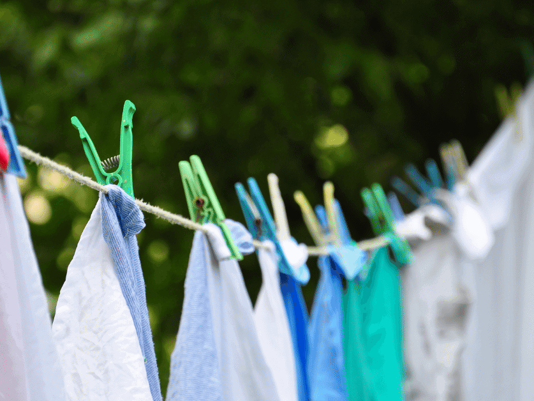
[request] What length does the green clothespin at (x=205, y=200) have?
[reply] 7.1 centimetres
[request] distance from camera to the green clothespin at (x=205, y=200)?
[reply] 62.2 centimetres
